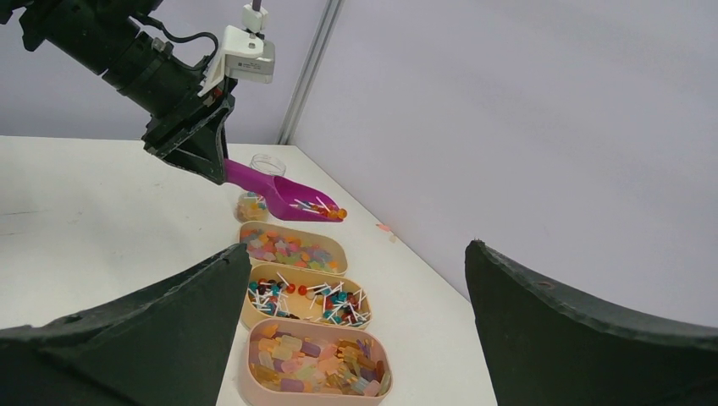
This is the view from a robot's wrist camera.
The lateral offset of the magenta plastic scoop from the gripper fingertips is 9.4 cm left.
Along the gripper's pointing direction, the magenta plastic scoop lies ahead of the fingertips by 23.2 cm.
